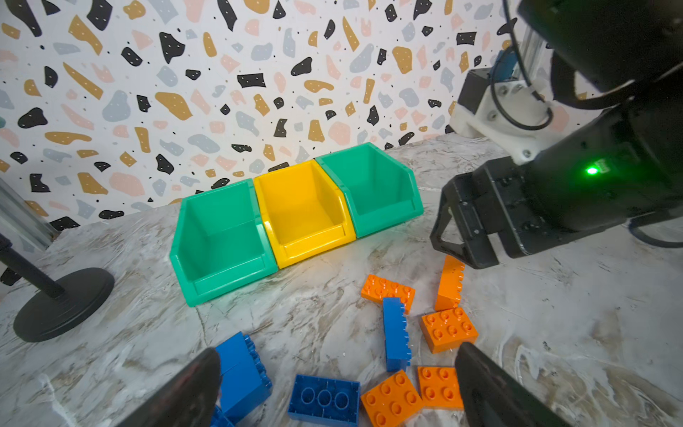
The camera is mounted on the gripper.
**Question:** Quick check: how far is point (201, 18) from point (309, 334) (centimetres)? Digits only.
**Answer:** 53

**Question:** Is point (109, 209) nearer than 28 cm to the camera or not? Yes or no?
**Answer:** no

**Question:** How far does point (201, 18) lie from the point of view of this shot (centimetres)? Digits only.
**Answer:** 43

